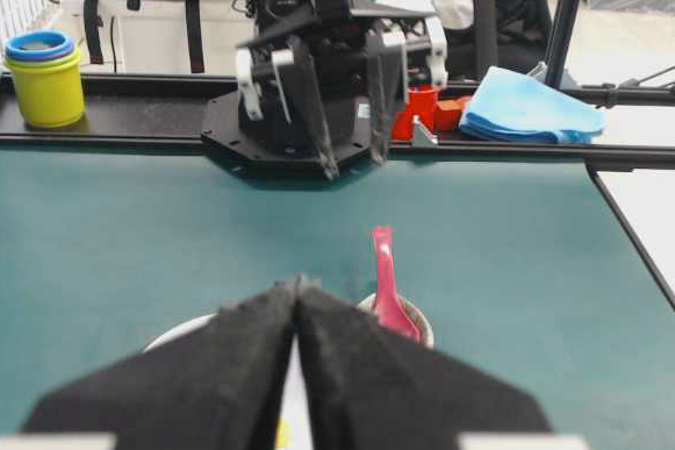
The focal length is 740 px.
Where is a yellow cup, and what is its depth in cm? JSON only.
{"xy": [44, 76], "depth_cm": 75.3}
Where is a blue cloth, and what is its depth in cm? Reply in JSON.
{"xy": [530, 105], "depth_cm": 82.6}
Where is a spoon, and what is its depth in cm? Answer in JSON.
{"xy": [387, 284], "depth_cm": 51.6}
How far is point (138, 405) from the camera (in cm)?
6.7
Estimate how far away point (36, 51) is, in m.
0.76
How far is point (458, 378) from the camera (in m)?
0.07
